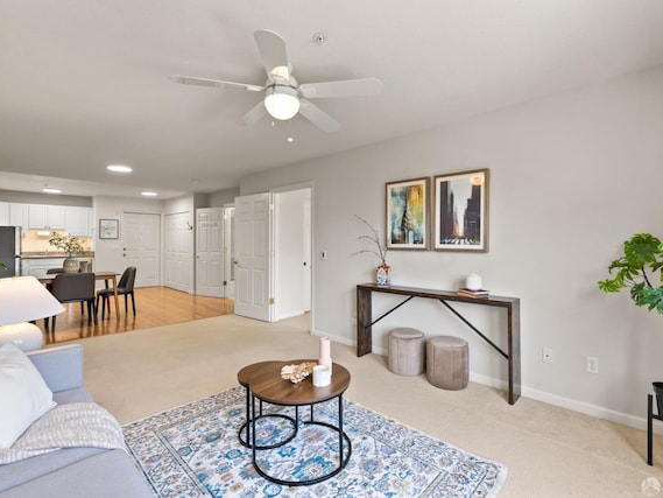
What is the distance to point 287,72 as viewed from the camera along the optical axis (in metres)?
1.80

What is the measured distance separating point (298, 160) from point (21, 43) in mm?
2954

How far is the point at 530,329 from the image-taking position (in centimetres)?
264

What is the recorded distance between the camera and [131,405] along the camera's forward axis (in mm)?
2631

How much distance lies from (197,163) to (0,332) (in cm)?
316

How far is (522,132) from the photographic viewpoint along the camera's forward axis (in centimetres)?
267

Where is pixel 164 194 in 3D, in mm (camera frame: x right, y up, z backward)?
(-3977, 1312, -8222)

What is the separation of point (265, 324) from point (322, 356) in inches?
126

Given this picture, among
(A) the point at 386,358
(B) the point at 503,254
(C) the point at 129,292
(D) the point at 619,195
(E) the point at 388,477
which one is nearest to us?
(E) the point at 388,477

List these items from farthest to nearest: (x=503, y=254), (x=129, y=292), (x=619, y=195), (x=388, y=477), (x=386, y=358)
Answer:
(x=129, y=292)
(x=386, y=358)
(x=503, y=254)
(x=619, y=195)
(x=388, y=477)

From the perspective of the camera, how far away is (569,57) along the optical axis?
2.02 meters

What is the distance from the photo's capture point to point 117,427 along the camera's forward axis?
5.27 ft

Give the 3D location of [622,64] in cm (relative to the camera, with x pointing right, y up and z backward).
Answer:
(190, 120, -209)

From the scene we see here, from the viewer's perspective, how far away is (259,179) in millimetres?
5458

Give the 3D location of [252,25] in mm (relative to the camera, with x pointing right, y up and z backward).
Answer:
(-410, 1171, -1771)

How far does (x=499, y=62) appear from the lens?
81.8 inches

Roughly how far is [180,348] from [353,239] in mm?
2408

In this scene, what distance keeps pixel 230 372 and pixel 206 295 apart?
4.91 meters

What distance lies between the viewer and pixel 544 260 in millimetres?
2568

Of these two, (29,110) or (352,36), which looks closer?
(352,36)

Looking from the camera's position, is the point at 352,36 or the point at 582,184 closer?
the point at 352,36

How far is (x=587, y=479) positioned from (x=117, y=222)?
9805 mm

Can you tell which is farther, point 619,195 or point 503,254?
point 503,254
